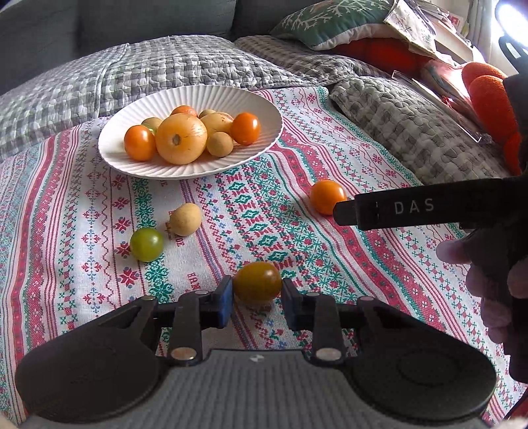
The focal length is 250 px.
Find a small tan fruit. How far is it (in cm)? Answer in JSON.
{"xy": [185, 219], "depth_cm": 18.9}
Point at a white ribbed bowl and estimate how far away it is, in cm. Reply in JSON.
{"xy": [231, 100], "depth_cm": 30.3}
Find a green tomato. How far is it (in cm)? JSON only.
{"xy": [145, 242], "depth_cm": 17.1}
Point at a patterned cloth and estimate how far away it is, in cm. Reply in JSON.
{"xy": [70, 213], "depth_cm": 19.2}
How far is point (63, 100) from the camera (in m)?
0.27
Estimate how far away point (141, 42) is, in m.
0.56
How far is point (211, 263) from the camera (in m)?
0.18
